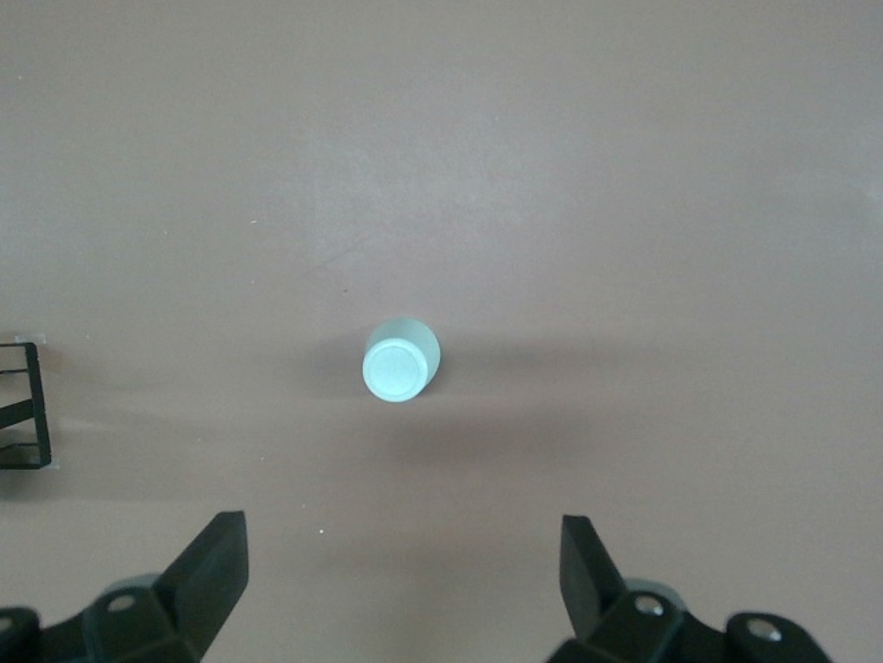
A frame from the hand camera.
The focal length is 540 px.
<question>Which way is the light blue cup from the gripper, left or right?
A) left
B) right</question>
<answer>A) left</answer>
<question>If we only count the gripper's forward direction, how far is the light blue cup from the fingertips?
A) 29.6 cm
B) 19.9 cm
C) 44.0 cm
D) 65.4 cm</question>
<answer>A) 29.6 cm</answer>
